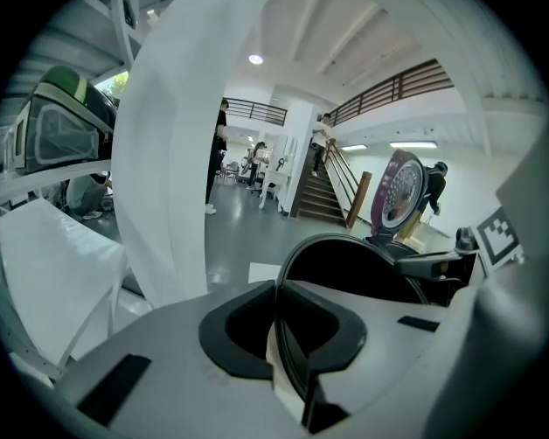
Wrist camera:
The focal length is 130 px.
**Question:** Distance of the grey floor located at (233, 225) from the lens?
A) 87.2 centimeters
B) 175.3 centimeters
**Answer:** B

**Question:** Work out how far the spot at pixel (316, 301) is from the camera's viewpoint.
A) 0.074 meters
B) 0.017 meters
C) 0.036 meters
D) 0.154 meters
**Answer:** A

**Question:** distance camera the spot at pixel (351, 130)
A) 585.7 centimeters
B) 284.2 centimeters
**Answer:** B

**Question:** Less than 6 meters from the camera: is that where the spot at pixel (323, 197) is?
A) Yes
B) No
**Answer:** A

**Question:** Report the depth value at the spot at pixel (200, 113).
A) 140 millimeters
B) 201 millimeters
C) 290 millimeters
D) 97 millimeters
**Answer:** C

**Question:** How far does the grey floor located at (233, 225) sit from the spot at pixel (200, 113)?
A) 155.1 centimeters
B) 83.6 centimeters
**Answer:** A

